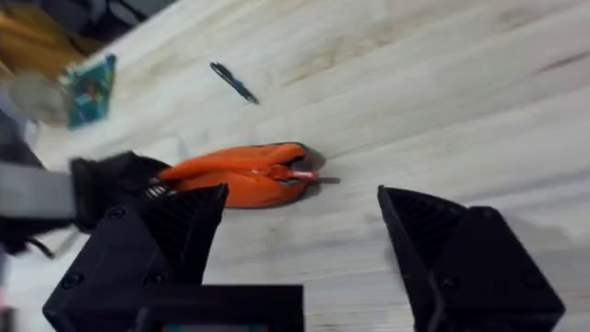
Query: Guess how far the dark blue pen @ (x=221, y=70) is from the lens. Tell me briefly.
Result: From the lens, the dark blue pen @ (x=221, y=70) is about 596 millimetres away.
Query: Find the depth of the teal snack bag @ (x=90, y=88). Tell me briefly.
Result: The distance from the camera to the teal snack bag @ (x=90, y=88) is 816 millimetres.
